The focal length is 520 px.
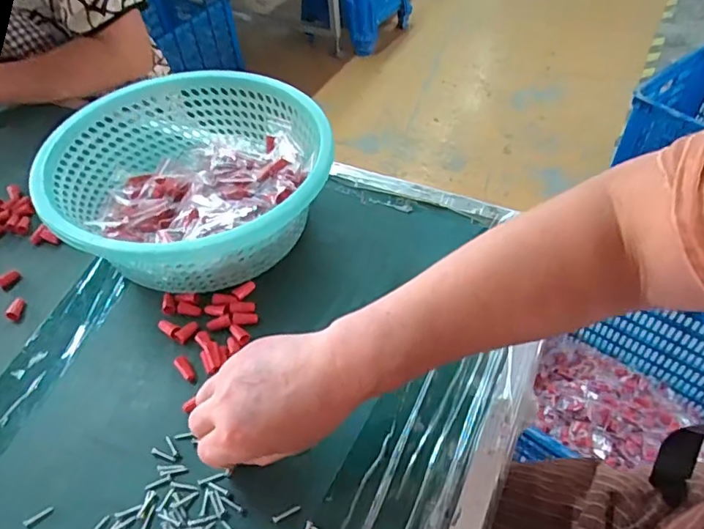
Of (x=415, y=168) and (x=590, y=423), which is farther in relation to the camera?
(x=415, y=168)

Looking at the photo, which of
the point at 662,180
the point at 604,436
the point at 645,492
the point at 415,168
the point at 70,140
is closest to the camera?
the point at 662,180

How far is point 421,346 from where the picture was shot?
329 mm

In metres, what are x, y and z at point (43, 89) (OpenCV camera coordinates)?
(-0.486, -0.275, 0.827)

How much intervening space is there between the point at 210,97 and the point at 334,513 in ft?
1.50

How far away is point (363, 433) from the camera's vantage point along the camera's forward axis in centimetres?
41.6

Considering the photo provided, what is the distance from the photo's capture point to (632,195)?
297 mm

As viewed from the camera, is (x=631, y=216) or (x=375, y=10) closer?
(x=631, y=216)

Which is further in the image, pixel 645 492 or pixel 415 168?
pixel 415 168

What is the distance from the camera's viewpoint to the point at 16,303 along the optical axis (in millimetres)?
526

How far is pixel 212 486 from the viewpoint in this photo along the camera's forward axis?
394mm

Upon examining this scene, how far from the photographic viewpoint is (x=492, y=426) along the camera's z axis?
16.05 inches

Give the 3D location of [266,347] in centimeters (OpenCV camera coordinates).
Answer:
(-5.9, 5.8, 36.5)

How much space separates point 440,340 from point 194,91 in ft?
1.42

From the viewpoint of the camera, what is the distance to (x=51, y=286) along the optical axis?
553mm

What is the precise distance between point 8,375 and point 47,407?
0.199 ft

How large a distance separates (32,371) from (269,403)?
280mm

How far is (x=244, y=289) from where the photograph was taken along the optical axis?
0.51m

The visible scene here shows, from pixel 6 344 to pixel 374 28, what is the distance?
7.078 feet

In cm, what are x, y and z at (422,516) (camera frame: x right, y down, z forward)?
(5.0, 17.7, 37.0)

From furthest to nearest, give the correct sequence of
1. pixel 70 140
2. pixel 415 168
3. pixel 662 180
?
pixel 415 168
pixel 70 140
pixel 662 180

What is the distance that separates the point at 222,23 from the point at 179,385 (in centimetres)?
197.9

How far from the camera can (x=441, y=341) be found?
1.085 ft
